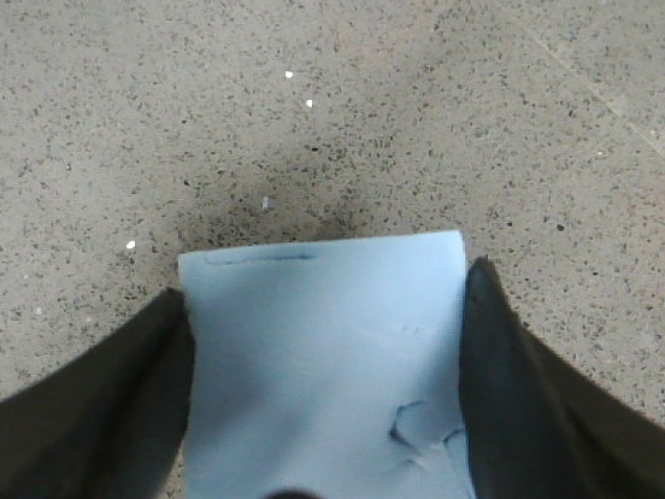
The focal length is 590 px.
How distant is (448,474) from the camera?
119 mm

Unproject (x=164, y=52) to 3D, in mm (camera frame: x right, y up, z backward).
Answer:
(-81, 95, -281)

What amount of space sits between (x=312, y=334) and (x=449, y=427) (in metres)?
0.033

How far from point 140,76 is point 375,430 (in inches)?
8.75

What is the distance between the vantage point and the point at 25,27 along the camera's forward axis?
281mm

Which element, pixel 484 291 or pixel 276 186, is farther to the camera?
pixel 276 186

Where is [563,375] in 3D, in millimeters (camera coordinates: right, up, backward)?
(34, -18, -89)

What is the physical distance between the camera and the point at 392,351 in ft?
0.393

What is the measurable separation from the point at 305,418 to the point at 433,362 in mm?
28

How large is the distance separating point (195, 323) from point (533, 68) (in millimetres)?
233

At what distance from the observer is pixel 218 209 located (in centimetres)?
27.0

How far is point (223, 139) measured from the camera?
275mm

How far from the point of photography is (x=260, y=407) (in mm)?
118

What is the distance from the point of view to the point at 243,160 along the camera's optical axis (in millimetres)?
274

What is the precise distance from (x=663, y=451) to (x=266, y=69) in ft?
0.812

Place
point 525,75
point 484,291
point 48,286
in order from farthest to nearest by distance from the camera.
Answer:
1. point 525,75
2. point 48,286
3. point 484,291

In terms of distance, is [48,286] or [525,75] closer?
[48,286]

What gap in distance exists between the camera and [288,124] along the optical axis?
0.277 metres

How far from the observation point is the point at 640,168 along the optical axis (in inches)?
10.96

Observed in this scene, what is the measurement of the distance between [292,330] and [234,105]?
0.606 ft

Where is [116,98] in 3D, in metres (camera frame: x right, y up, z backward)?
(-0.102, 0.071, -0.277)

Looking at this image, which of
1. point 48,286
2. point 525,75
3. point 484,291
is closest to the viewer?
point 484,291

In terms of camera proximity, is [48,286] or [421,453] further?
[48,286]
